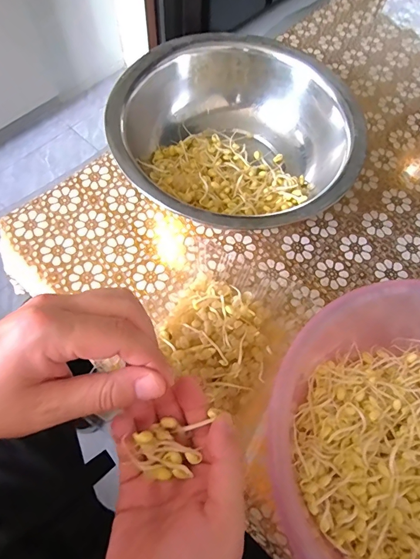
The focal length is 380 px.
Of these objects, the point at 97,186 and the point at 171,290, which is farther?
the point at 97,186

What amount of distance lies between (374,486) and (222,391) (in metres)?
0.151

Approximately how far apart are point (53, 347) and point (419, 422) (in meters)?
0.326

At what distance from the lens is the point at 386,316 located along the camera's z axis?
0.427 metres

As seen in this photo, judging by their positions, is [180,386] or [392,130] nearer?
[180,386]

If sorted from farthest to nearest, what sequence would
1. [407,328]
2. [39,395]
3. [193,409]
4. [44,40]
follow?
[44,40]
[407,328]
[193,409]
[39,395]

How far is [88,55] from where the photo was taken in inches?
55.86

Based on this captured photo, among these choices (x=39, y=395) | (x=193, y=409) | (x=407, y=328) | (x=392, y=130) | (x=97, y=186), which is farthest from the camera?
(x=392, y=130)

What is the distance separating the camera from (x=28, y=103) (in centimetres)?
137.6

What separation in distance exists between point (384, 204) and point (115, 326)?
16.50 inches

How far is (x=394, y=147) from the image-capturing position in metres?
0.547

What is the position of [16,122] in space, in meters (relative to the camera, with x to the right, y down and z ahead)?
(-0.707, -0.576, 1.385)

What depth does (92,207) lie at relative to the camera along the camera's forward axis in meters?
0.471

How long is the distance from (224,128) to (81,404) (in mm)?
434

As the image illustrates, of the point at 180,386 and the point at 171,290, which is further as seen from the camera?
the point at 171,290

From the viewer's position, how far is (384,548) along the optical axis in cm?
32.0

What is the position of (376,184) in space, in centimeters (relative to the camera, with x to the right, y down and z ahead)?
(22.7, -13.0, 51.5)

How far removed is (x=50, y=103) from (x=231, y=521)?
158.0 cm

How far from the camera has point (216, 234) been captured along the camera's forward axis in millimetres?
465

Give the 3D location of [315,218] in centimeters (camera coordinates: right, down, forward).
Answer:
(13.5, -7.8, 48.4)

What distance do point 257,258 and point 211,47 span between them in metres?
0.274

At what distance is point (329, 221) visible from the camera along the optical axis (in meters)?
0.484

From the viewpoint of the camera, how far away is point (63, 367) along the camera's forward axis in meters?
0.225
